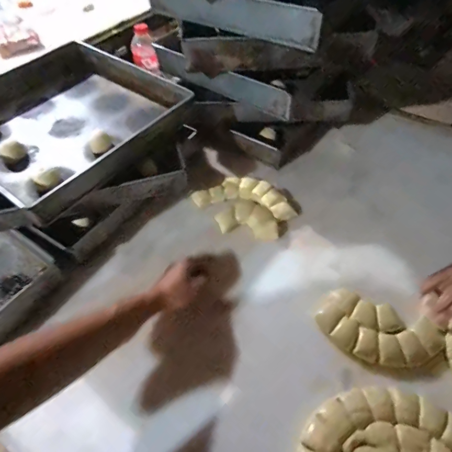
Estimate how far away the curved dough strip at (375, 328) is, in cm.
55.3
